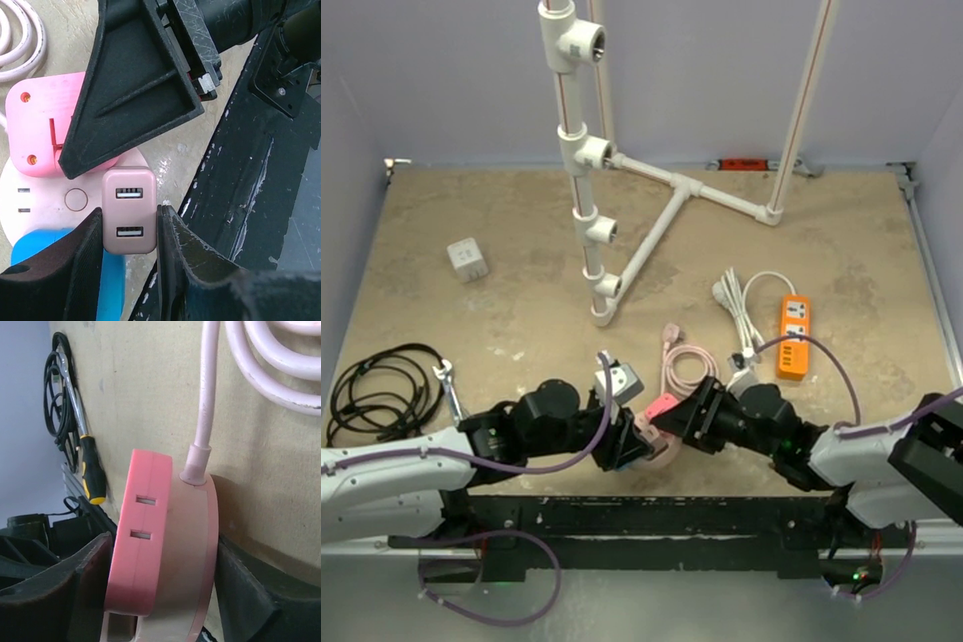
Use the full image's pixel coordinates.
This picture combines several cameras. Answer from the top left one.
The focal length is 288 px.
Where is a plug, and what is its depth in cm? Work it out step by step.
Pixel: (128, 193)
Edges: (128, 166), (130, 253)
Size in the image = √((130 − 128)² + (253 − 166)²) = 87 px
True size ≈ 4.0 cm
Distance from the camera = focal length × true size ÷ size in the image = 288 × 4.0 ÷ 87 = 13.2 cm
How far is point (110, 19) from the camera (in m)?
0.133
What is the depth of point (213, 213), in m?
0.266
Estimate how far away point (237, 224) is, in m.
0.272
